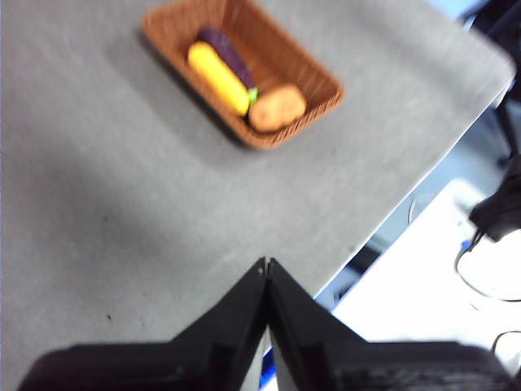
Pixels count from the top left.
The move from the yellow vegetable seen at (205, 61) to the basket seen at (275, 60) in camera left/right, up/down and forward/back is 103 millimetres to the right, 30 millimetres up and 79 millimetres forward.
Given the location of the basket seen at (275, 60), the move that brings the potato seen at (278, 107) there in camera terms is 2 millimetres to the left, 98 millimetres up and 84 millimetres forward.
